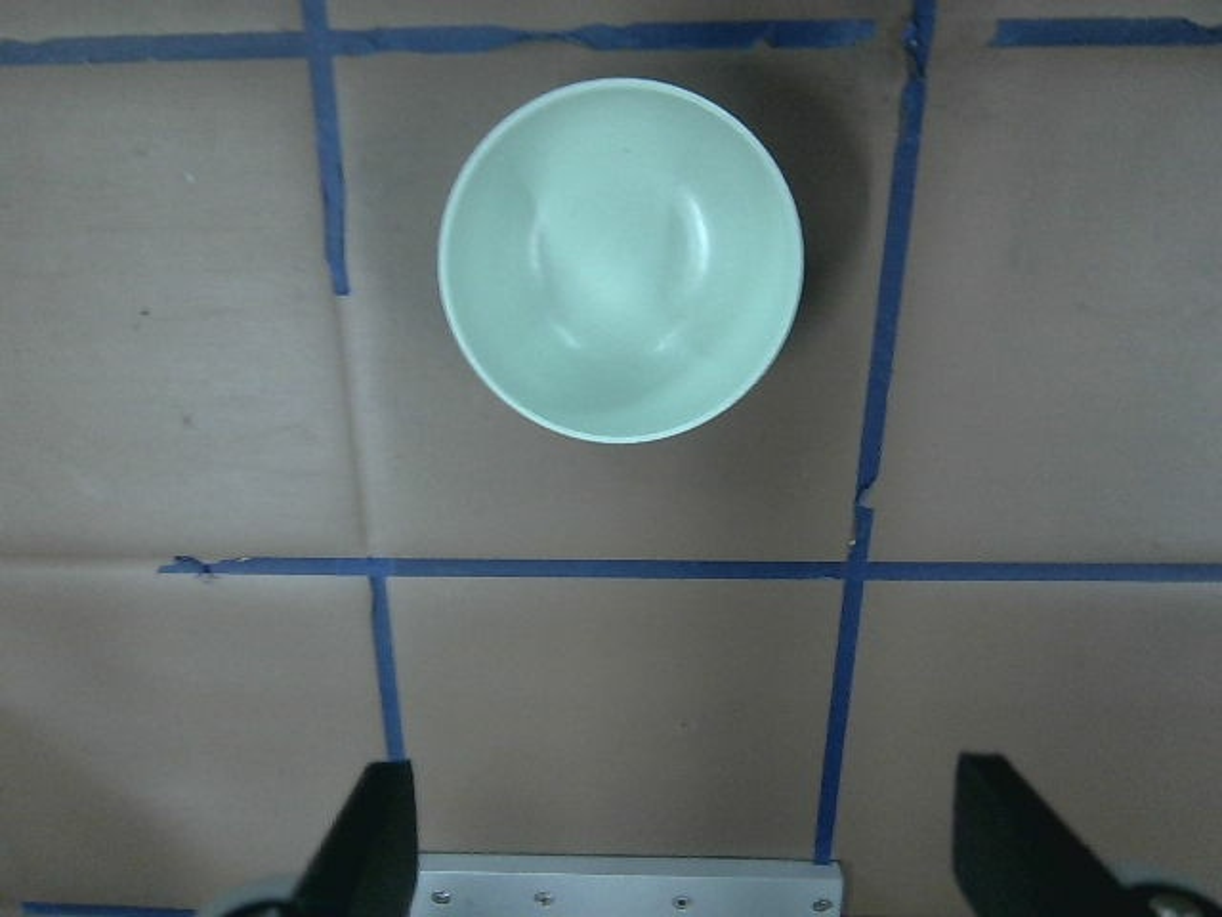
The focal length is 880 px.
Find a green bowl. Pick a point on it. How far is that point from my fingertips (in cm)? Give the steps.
Where the fingertips would meet: at (682, 784), depth: about 16.0 cm
Green bowl: at (621, 247), depth: about 37.4 cm
Ahead = object depth - fingertip depth = 37.4 - 16.0 = 21.4 cm
Right of the fingertips: about -1.1 cm
Down from the fingertips: about -14.7 cm
Straight-line distance = sqrt(ahead^2 + right^2 + down^2) = sqrt(21.4^2 + (-1.1)^2 + (-14.7)^2) = 26.0 cm
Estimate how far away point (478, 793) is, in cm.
49.3
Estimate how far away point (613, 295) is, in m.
0.381
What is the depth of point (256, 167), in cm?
36.9
